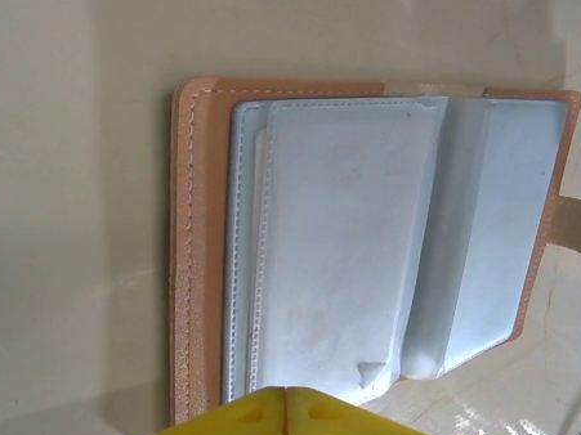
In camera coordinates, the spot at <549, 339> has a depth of 0.25 m.
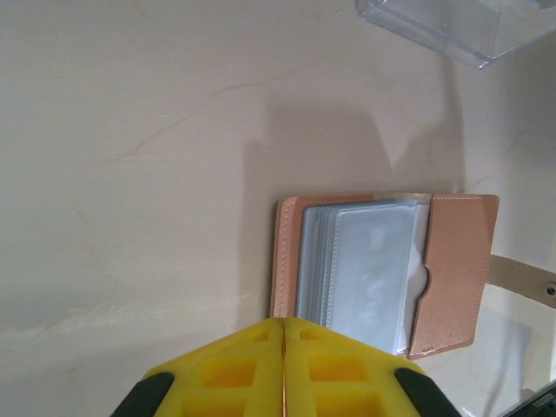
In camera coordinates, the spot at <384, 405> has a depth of 0.06 m.
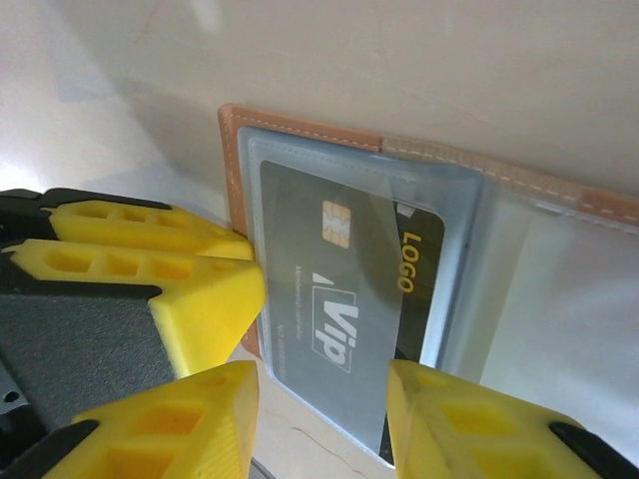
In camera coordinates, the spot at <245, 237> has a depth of 0.14 m.
